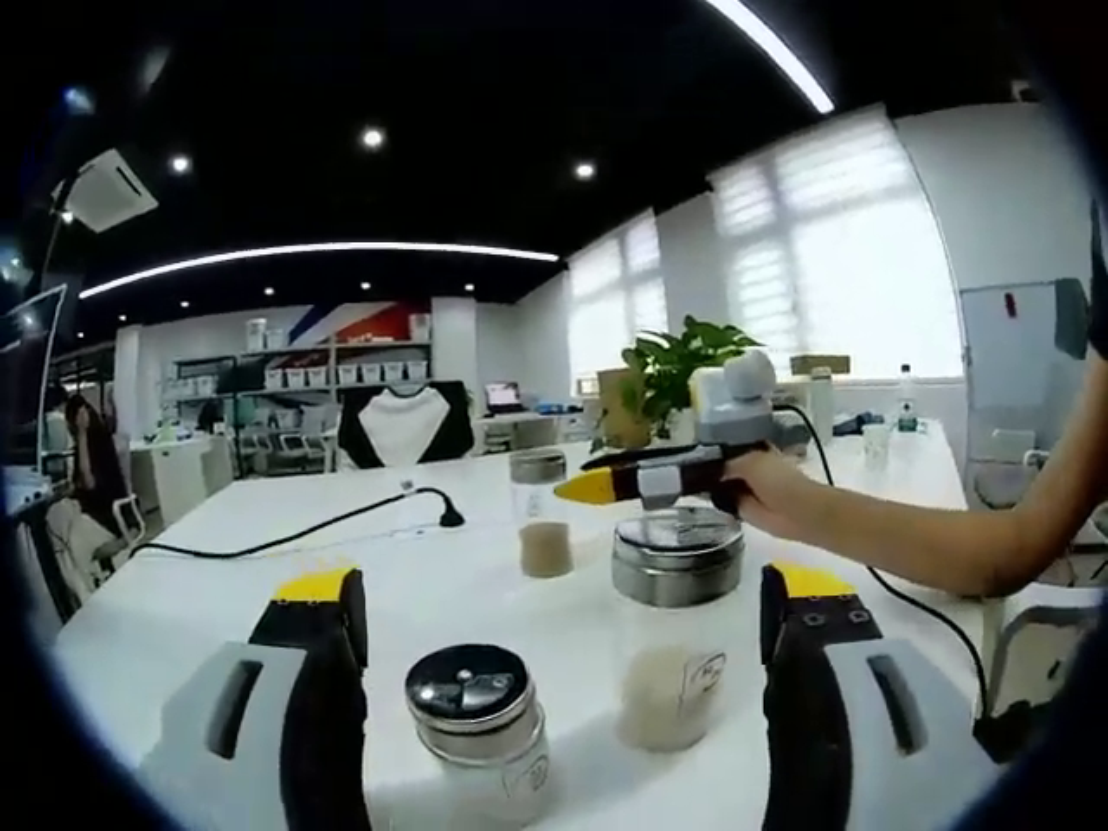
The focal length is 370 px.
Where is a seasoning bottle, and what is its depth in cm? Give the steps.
Pixel: (537, 468)
Edges: (514, 515), (564, 511)
Size in pixels = sqrt((564 - 514)**2 + (515 - 511)**2) = 50 px
True size ~ 4.8 cm
Distance from the camera = focal length * true size / size in pixels = 370 * 4.8 / 50 = 35.5 cm
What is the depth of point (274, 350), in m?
3.732
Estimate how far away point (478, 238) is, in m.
4.061
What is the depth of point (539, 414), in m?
3.316
